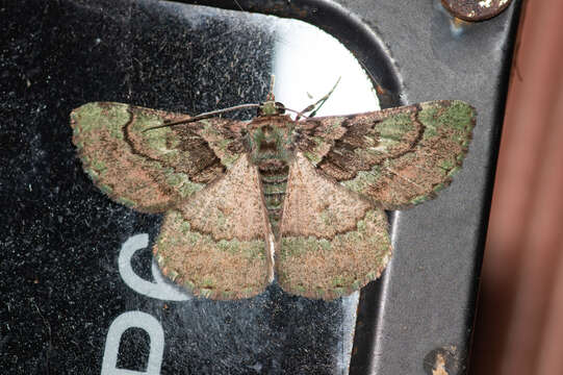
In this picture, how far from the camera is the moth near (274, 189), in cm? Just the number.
7.6
